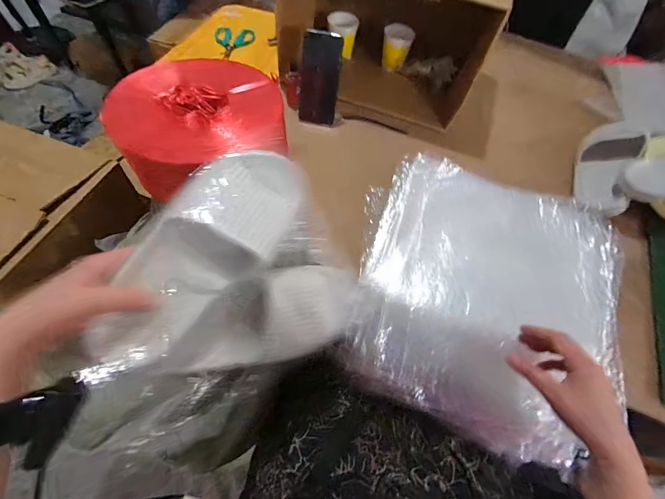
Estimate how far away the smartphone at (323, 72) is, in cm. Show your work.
Edge pixels: (324, 30), (313, 124)
Actual size across the line of sight ≈ 18.8 cm
Size in pixels = √((324 − 313)² + (124 − 30)²) = 95 px
Focal length ≈ 330 px
Depth = focal length × actual size ÷ size in pixels = 330 × 18.8 ÷ 95 = 65.3 cm
